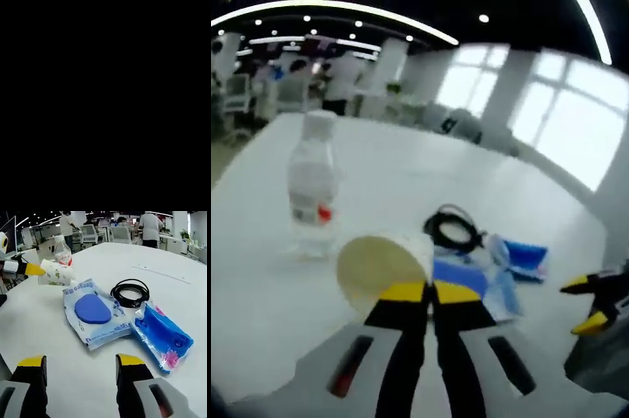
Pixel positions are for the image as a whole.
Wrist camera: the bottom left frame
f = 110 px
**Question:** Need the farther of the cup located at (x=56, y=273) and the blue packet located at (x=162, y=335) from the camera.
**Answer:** The cup lies farther out.

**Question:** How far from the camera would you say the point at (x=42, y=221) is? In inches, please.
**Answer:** It's about 147.0 in away.

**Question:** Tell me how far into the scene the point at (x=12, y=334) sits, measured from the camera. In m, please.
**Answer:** Approximately 0.220 m.

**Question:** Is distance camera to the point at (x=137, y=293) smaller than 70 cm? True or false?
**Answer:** True

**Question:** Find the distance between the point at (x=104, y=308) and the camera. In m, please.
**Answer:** It's 0.270 m away.

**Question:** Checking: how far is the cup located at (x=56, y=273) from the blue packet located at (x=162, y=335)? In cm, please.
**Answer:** That's roughly 26.0 cm.

